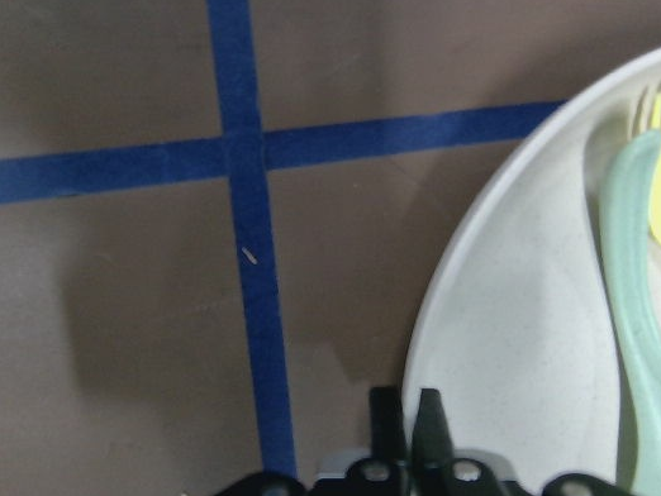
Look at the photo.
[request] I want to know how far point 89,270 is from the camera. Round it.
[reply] 0.15 m
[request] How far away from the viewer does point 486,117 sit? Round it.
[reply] 0.17 m
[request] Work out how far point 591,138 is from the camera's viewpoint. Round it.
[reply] 0.18 m
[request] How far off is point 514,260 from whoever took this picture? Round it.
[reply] 0.18 m
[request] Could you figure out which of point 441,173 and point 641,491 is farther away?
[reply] Point 641,491
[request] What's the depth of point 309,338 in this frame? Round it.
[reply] 0.17 m
